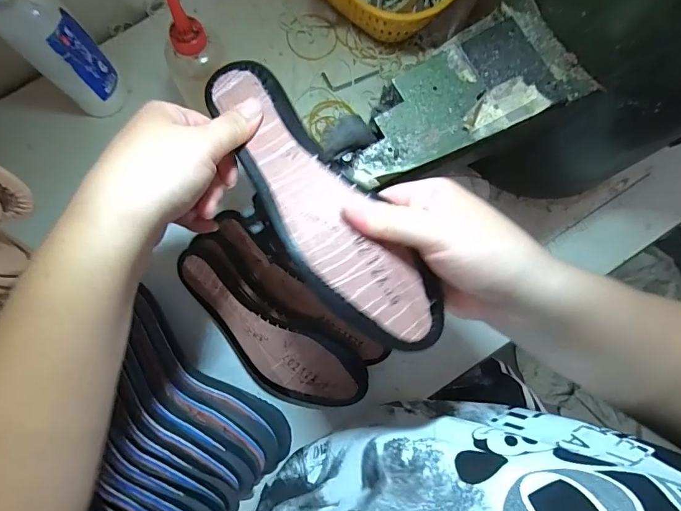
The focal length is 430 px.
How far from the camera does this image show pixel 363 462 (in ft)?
1.009

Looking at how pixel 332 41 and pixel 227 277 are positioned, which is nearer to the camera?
pixel 227 277

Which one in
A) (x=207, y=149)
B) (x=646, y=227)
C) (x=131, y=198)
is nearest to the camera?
(x=131, y=198)

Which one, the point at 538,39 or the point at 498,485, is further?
the point at 538,39

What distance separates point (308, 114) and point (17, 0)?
0.260 meters

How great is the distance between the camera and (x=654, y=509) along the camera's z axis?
0.178m

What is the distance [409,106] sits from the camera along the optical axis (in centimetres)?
29.5

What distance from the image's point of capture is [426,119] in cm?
29.4

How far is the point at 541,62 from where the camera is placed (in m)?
0.304

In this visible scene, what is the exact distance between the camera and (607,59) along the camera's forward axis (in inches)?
11.21

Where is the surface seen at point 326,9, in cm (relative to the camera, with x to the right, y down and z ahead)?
(-1.6, -27.7, 49.8)

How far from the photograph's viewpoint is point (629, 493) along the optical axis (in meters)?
0.187

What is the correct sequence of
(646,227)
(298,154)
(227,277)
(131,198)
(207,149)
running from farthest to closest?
(646,227)
(227,277)
(298,154)
(207,149)
(131,198)

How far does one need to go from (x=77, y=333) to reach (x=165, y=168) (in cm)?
9.3

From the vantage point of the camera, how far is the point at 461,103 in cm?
29.7

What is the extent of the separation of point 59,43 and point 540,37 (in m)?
0.376

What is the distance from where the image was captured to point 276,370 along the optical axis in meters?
0.411

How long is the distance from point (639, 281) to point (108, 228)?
4.369ft

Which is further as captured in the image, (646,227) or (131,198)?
(646,227)

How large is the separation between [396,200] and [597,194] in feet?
1.090

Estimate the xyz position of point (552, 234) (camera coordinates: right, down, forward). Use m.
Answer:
(0.233, -0.023, 0.478)

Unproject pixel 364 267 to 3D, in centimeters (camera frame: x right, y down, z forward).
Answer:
(1.4, 0.8, 26.0)

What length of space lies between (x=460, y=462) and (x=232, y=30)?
1.575 ft
